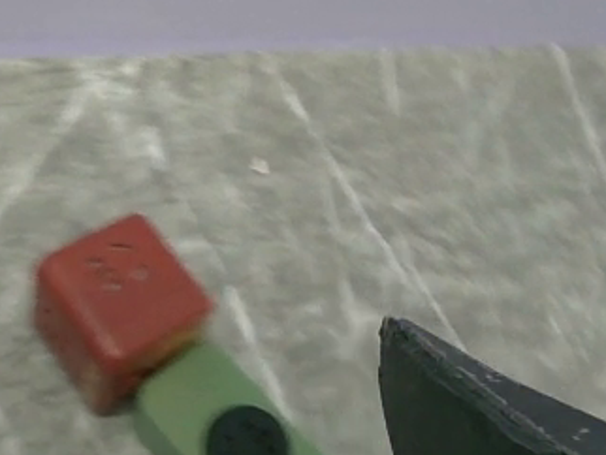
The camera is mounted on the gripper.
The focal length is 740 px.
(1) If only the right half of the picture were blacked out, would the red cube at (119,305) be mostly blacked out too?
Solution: no
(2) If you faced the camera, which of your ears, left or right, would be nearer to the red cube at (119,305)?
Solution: right
